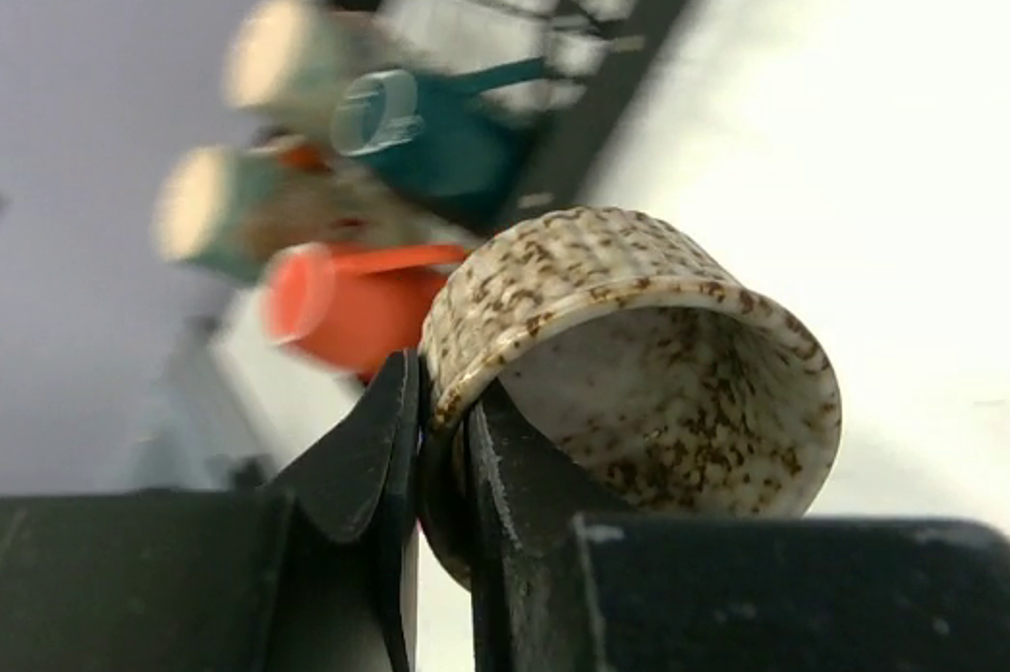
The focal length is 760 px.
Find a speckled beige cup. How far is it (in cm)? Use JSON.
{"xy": [684, 389], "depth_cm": 15.7}
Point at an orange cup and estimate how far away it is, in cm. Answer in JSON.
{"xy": [348, 306], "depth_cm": 40.9}
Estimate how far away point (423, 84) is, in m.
0.377
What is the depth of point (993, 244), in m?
0.299
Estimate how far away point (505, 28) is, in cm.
53.6
